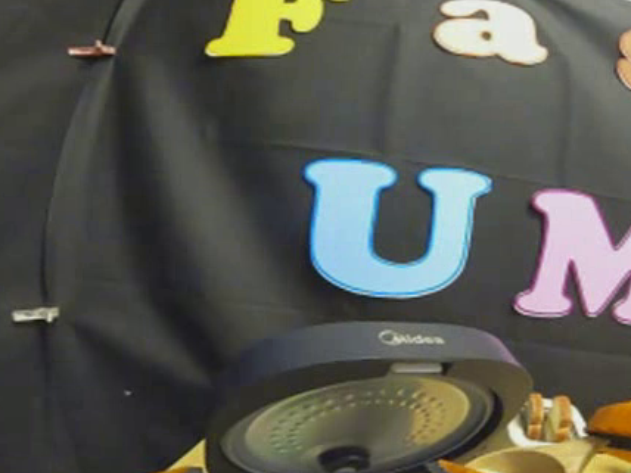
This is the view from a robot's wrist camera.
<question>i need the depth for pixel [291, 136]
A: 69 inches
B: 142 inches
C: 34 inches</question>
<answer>C: 34 inches</answer>
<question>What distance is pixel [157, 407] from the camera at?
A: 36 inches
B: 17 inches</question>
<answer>A: 36 inches</answer>
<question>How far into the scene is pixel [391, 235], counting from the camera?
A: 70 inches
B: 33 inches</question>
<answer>B: 33 inches</answer>
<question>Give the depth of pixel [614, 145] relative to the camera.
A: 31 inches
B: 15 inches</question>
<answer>A: 31 inches</answer>
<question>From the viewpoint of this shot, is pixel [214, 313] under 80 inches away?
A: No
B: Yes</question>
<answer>B: Yes</answer>
